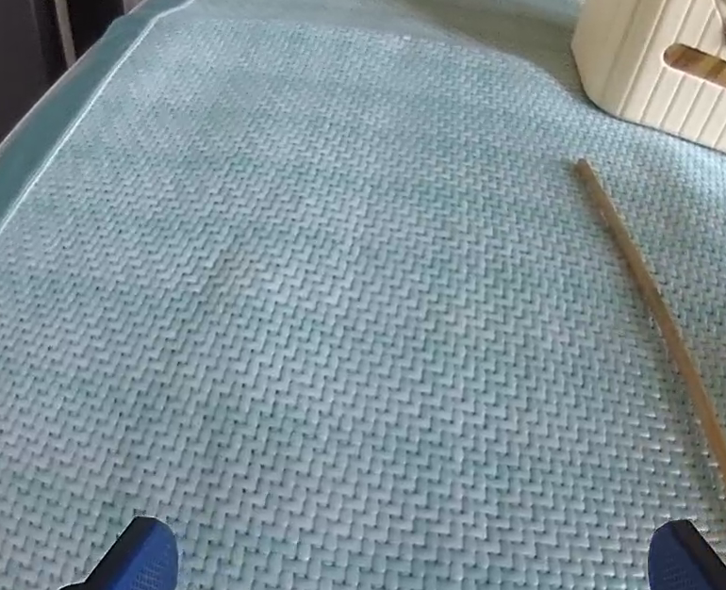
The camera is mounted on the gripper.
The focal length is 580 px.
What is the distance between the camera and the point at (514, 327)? 23.1 cm
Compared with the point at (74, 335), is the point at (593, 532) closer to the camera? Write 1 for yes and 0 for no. 1
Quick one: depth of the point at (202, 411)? 19.6 cm
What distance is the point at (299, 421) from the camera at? 19.7 cm
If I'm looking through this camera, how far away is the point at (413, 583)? 16.1 cm
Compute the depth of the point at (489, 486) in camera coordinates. 18.5 cm
